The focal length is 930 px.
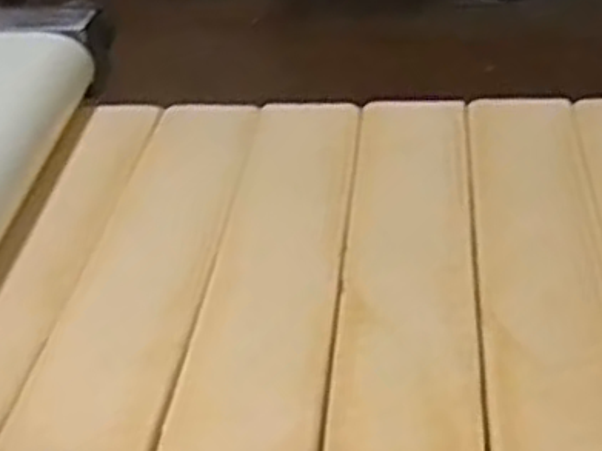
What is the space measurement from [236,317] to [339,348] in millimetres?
63

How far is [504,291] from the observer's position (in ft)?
1.695

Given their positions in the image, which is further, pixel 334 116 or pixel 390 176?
pixel 334 116

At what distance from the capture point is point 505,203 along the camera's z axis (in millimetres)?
589

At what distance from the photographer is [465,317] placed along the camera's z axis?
502 millimetres

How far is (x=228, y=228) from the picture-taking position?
0.580 meters

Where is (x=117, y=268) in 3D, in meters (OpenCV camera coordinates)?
(-0.111, 0.026, 0.565)

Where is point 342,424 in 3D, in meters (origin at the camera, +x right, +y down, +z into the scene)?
(0.020, 0.095, 0.442)

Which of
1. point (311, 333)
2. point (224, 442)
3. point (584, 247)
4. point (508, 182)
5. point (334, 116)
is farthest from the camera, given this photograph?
point (334, 116)

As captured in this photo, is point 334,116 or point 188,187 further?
point 334,116

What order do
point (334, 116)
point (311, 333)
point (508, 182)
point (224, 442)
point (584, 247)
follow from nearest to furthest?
point (224, 442) < point (311, 333) < point (584, 247) < point (508, 182) < point (334, 116)

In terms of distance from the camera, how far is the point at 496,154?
0.633 meters

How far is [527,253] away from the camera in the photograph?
544mm

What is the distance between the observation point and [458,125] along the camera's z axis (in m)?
0.670

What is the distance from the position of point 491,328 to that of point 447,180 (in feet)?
0.481

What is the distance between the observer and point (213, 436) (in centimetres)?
44.6

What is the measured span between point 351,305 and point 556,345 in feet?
0.367

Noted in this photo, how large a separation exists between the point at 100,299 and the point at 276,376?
0.422 ft

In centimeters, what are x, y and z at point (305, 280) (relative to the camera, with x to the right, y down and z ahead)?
(0.3, 3.2, 53.3)

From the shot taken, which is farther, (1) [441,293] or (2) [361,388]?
(1) [441,293]

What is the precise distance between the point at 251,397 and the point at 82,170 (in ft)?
0.867

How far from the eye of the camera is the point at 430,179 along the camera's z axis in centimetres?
61.3

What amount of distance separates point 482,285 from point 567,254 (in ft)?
0.190
